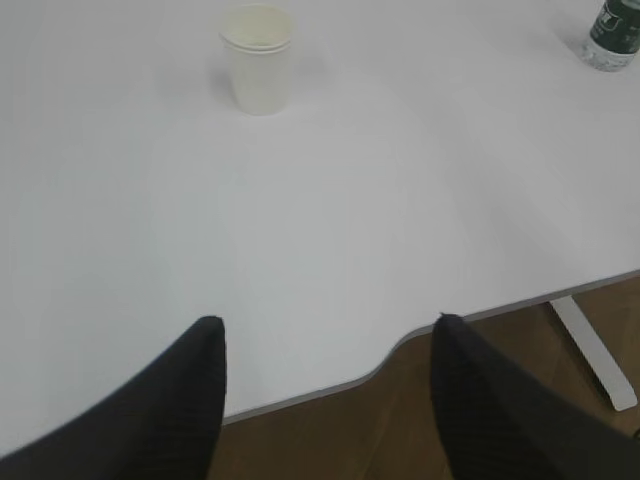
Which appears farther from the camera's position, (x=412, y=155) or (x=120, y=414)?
(x=412, y=155)

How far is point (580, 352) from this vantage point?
3.715 feet

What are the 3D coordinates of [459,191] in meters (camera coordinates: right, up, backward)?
(0.131, 0.030, -0.463)

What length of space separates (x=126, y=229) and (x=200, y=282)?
0.084 metres

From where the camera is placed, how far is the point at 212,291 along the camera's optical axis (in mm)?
388

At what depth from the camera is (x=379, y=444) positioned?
994 mm

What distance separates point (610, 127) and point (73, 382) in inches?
21.82

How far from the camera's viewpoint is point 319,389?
347 millimetres

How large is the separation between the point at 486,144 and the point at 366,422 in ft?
2.332

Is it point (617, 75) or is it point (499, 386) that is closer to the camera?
point (499, 386)

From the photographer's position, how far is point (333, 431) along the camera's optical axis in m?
0.996

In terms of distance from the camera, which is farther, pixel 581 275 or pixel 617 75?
pixel 617 75

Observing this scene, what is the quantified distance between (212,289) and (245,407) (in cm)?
9.6

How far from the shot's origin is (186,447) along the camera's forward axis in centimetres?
9.1

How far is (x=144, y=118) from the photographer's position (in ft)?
1.639

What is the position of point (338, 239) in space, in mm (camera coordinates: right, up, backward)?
(16, -14, -423)

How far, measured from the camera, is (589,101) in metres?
0.551

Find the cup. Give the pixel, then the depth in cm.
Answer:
(258, 58), 45.1 cm
